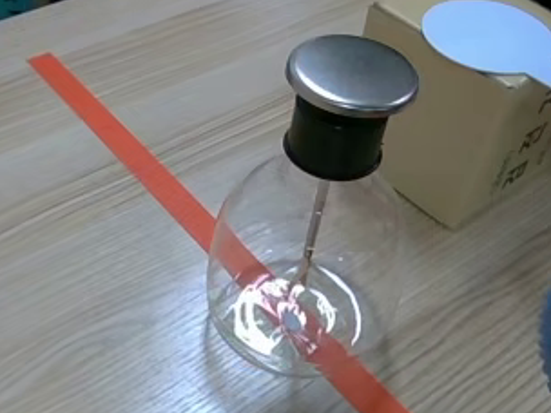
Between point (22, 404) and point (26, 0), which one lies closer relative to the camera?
point (22, 404)

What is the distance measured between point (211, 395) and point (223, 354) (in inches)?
0.96

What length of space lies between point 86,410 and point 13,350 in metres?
0.052

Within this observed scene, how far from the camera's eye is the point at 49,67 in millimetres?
512

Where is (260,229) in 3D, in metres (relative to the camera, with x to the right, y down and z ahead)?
(-0.007, 0.010, 0.309)

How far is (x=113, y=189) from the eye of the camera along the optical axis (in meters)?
0.430

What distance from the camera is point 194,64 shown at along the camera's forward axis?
0.529m

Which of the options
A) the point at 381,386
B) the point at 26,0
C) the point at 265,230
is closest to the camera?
the point at 265,230

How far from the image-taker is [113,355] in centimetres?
34.8

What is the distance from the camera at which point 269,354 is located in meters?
0.336

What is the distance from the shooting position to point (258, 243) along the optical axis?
31.1 centimetres

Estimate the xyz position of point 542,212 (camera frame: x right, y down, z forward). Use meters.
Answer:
(0.160, 0.005, 0.448)

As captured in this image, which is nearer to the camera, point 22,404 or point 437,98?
point 22,404

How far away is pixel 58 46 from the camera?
20.94 inches

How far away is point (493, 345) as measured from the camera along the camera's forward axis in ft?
1.232

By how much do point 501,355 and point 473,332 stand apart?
18mm

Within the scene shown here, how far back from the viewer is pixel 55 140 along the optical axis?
458 mm

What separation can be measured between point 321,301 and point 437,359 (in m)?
0.085

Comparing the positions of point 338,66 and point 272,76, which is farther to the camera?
point 272,76

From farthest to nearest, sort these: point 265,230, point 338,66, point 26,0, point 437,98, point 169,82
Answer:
point 26,0, point 169,82, point 437,98, point 265,230, point 338,66

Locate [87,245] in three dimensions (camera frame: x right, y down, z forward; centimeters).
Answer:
(-10.7, 2.2, 39.7)

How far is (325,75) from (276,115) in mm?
226
